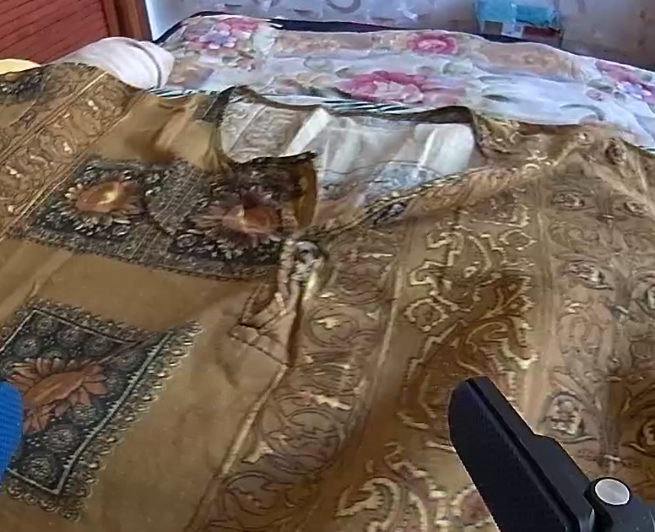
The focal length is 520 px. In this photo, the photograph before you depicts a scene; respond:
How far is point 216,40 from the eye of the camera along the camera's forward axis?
121.8 cm

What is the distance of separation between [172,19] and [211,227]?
212.8cm

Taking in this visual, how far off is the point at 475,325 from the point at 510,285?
0.111 feet

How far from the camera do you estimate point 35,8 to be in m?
0.89

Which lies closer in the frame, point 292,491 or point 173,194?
point 292,491

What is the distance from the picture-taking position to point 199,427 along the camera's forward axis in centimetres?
19.2

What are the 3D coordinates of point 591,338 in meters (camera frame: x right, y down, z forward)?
(0.123, 0.034, 0.220)

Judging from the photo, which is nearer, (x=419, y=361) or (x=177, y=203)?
(x=419, y=361)

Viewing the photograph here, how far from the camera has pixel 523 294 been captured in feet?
0.79

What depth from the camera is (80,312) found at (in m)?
0.24

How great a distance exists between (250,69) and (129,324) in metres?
1.02

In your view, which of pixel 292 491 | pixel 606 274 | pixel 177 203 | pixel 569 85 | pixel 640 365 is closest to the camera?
pixel 292 491

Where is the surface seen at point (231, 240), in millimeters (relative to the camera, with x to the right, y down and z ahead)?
(-52, -14, 281)

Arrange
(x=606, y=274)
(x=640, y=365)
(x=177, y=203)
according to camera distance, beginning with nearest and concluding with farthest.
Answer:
(x=640, y=365) → (x=606, y=274) → (x=177, y=203)

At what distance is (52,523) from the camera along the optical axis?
0.510 ft

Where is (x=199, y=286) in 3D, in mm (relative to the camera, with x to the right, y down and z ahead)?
(-64, 11, 257)

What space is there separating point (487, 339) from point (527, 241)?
7.9cm

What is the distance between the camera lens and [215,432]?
19.1 centimetres

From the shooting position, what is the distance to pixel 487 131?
353mm

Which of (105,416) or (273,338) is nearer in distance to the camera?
(105,416)

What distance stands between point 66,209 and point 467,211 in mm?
246

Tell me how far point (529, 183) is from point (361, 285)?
138 mm

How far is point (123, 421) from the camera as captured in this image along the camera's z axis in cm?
19.0
